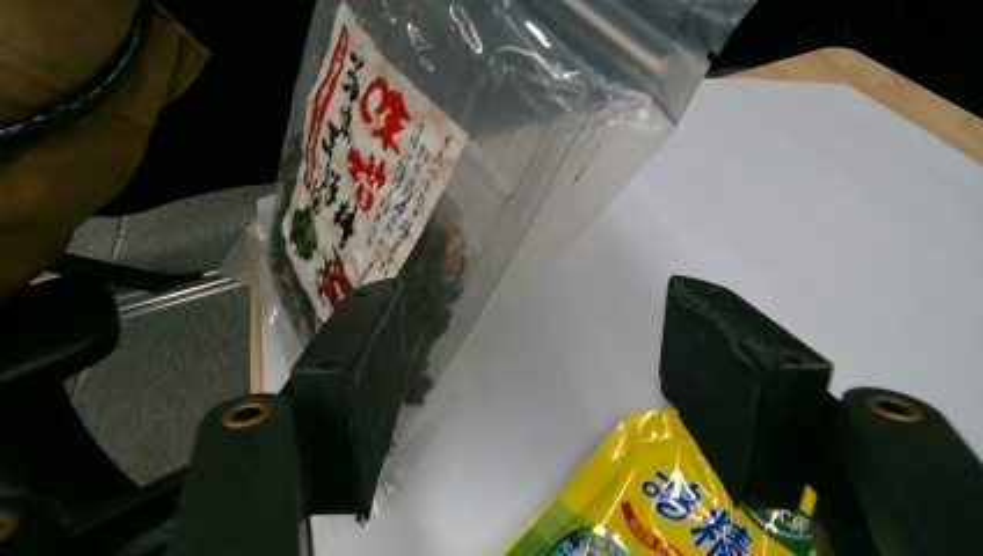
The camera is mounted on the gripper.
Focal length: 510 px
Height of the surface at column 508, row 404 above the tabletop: 0.000 meters
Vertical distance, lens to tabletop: 0.255 meters
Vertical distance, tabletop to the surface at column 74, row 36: 0.162 meters
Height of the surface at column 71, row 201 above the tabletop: 0.083 meters
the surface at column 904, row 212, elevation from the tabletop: 0.000 meters
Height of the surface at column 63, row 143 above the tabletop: 0.116 meters
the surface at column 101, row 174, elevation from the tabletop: 0.089 meters
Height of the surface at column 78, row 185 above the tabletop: 0.090 meters
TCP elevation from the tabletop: 0.163 meters
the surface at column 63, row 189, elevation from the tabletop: 0.093 meters
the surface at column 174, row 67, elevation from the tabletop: 0.122 meters
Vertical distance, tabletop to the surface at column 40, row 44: 0.164 meters
